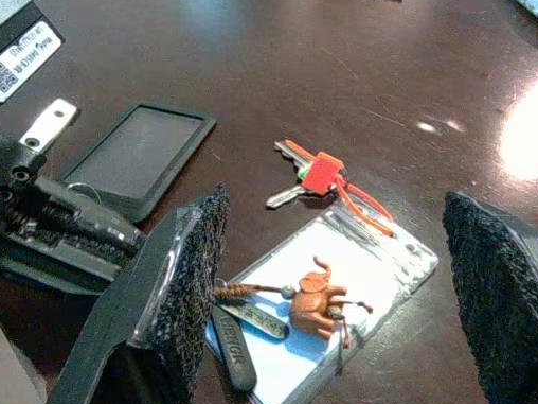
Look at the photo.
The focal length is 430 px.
Which is nearer in depth, the bare silver key at (x=287, y=195) or the small orange elephant charm at (x=315, y=311)?
small orange elephant charm
Do you know how wide the red-tagged key at (x=320, y=179) is, in inches?
0.7
Please estimate the real-world length of the red-tagged key at (x=320, y=179), taking its longest visible dimension. Report lengths in inches.
1.0
Camera-to-red-tagged key at (x=320, y=179) range, in inches?
10.0
